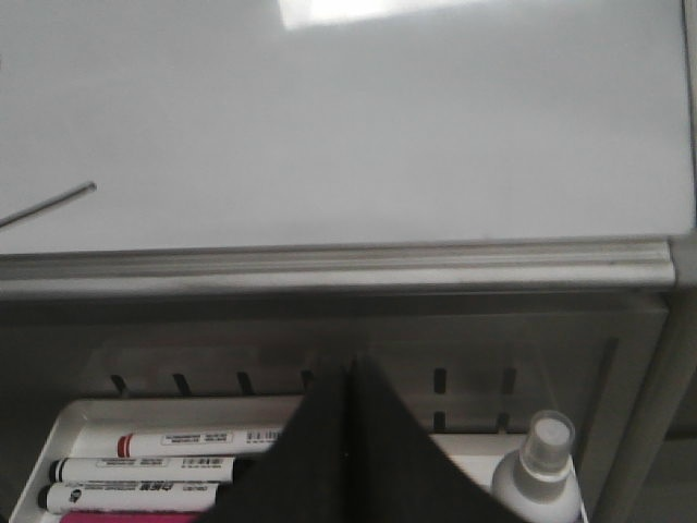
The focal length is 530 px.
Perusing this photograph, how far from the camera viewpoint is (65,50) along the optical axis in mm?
232

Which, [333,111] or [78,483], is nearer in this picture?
[333,111]

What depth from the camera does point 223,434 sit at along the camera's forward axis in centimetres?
32.2

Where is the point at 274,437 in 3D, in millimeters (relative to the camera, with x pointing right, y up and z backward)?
(-46, -112, -319)

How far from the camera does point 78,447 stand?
1.071ft

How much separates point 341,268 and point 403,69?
84 mm

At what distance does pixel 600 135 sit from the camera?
0.668 feet

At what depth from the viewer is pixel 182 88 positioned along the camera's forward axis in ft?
0.74

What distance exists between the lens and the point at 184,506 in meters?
0.29

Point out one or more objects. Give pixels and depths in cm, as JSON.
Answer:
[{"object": "marker tray", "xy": [87, 415], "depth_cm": 33.7}, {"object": "spray bottle", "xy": [539, 469], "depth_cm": 22.9}]

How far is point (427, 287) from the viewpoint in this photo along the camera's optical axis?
0.666 ft

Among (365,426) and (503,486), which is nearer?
(365,426)

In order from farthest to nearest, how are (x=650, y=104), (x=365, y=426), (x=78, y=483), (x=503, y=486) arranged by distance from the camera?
(x=78, y=483), (x=503, y=486), (x=650, y=104), (x=365, y=426)

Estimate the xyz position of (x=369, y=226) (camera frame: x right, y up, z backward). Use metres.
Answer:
(0.007, 0.010, -0.211)

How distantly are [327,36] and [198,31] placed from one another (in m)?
0.06

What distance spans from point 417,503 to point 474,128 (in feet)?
0.56

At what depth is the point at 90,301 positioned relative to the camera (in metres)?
0.22

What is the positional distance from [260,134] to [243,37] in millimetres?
42
